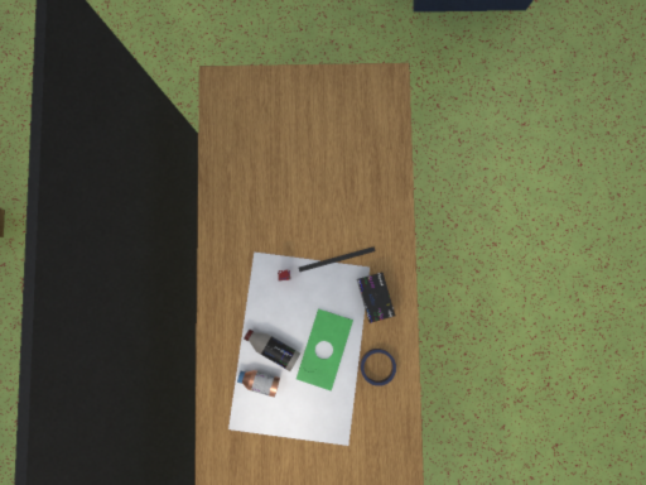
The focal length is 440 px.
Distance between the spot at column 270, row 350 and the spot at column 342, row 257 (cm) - 30.6 centimeters
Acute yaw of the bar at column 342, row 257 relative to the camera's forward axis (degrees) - 75 deg
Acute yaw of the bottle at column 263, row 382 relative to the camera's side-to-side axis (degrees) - 16 deg
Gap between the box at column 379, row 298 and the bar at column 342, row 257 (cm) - 5.8 centimeters
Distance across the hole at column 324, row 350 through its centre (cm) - 4.7 centimeters
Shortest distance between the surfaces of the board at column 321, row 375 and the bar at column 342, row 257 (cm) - 10.6 centimeters
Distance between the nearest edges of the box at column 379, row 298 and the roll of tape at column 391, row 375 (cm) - 7.2 centimeters
